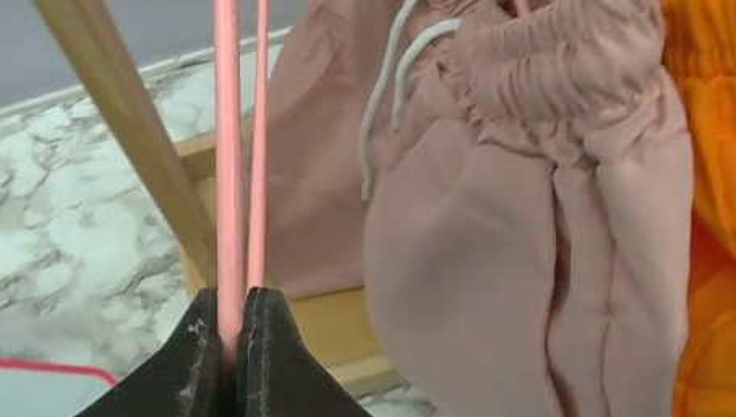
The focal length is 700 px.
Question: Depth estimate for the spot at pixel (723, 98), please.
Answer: 197mm

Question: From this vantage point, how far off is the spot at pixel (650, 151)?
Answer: 169mm

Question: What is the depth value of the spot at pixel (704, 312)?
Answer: 214mm

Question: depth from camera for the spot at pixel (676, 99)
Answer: 176mm

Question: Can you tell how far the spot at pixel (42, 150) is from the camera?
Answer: 648mm

